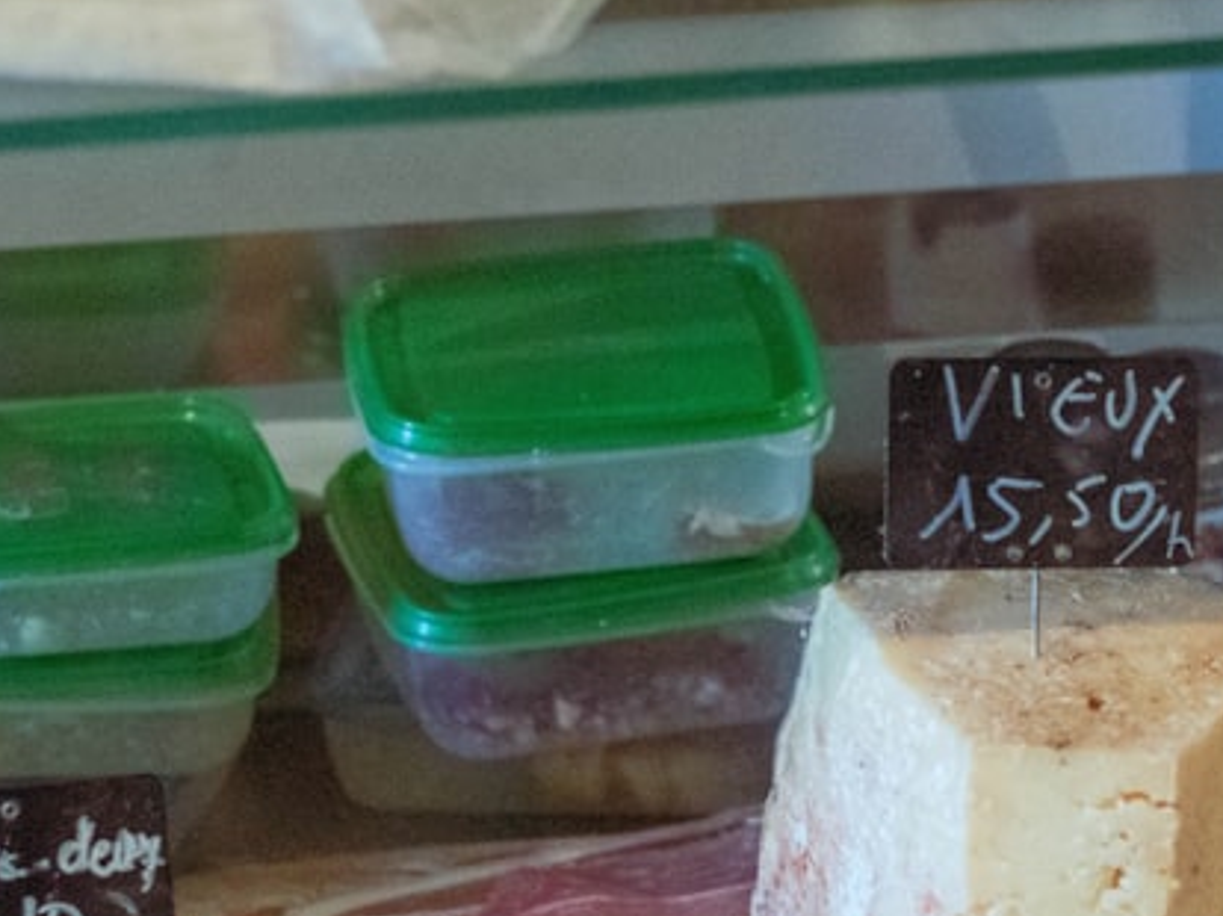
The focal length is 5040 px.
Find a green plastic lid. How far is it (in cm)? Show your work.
Location: (550, 598)
Edges: (350, 574), (828, 580)
Size in pixels = sqrt((828 - 350)^2 + (580 - 574)^2) = 478 px
Real size ≈ 15.3 cm
Distance = focal length * real size / size in pixels = 5040 * 15.3 / 478 = 161.3 cm
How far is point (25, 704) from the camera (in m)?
1.59
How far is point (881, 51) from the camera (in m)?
1.29
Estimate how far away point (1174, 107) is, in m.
1.75
